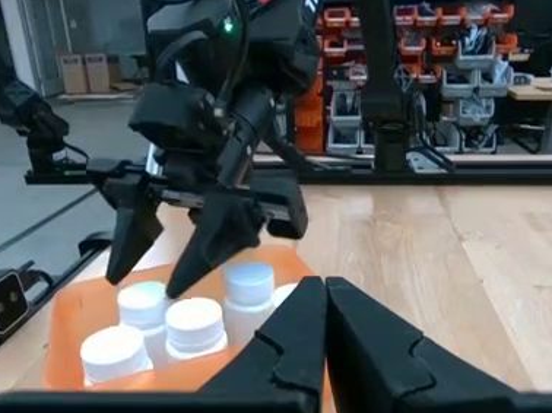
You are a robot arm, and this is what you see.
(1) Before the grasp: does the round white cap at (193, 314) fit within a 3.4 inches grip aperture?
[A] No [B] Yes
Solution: [B] Yes
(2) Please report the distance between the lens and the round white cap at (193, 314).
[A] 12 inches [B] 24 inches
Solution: [A] 12 inches
